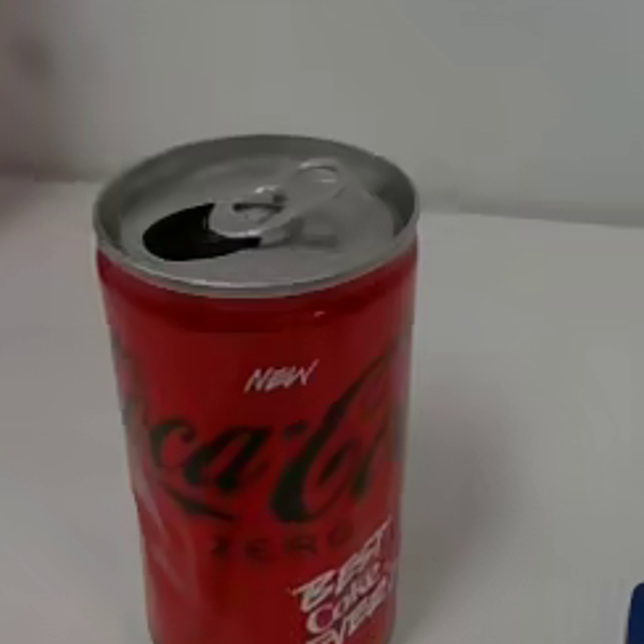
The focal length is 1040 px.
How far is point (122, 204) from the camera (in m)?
0.173
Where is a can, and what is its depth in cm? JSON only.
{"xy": [259, 333], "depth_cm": 15.1}
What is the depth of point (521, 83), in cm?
35.0
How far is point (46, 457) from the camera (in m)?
0.271
